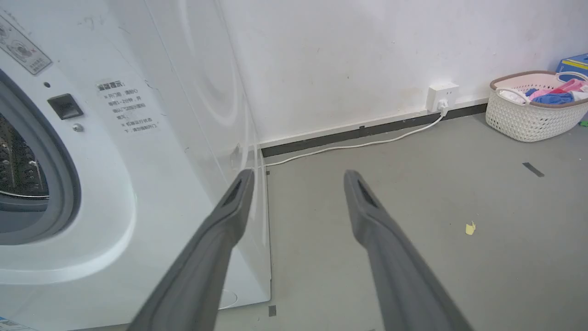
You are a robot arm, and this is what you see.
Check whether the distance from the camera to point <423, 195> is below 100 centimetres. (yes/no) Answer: yes
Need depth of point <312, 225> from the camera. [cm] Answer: It's roughly 62.6 centimetres from the lens.
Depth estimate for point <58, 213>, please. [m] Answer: Roughly 0.275 metres from the viewpoint.
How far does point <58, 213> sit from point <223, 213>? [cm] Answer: My estimate is 33.8 centimetres.
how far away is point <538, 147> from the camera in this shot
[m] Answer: I'd say 0.697 metres.
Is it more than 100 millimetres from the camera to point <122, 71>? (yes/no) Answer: yes
